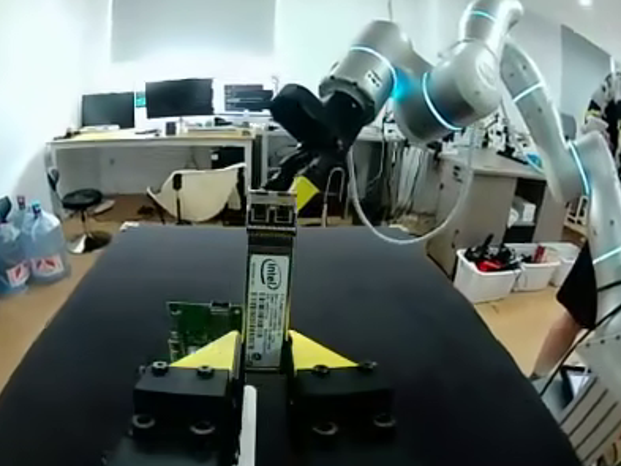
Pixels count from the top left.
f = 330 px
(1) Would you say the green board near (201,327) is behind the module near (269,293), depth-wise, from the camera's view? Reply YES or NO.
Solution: YES
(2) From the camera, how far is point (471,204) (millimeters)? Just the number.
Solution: 1864
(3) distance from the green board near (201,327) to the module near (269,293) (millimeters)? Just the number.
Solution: 165
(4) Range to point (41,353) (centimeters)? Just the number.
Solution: 31.9
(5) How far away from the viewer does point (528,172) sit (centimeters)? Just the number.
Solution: 190.3
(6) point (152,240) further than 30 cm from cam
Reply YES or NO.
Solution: YES
